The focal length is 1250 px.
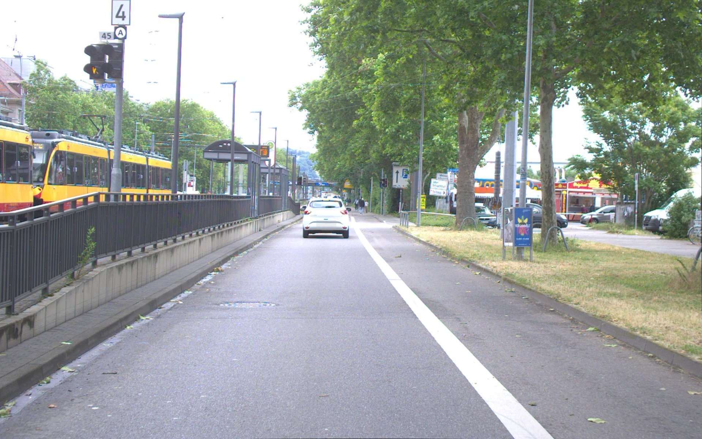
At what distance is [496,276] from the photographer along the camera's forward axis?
2512cm

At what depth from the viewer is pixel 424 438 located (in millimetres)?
8114

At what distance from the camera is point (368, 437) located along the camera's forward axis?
26.5 ft

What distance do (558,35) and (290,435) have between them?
25149mm

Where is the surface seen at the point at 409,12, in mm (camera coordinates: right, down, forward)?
(1646, -5411, 33818)

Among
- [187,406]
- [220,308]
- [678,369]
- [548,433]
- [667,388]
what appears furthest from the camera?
[220,308]

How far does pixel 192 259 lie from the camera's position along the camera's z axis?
965 inches

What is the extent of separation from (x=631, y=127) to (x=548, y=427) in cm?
7027

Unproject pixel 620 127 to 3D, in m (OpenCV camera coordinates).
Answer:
(16.52, -5.32, 76.23)

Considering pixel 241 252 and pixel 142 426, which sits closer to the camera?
pixel 142 426

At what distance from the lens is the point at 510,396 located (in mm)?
9795

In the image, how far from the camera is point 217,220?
3066 cm

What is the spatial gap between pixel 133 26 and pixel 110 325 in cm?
664

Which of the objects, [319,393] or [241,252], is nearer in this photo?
[319,393]

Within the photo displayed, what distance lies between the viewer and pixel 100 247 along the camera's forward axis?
14.8 metres

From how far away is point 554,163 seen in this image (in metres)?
35.8

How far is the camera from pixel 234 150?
47.2 meters

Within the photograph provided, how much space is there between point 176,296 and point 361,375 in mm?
7908

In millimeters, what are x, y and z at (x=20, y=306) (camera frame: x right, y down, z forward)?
(-3062, 846, 11685)

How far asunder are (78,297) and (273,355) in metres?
2.64

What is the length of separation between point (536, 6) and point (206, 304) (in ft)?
56.6

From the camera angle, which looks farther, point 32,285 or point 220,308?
point 220,308

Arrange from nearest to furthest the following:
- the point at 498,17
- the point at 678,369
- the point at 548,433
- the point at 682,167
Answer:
the point at 548,433 < the point at 678,369 < the point at 498,17 < the point at 682,167
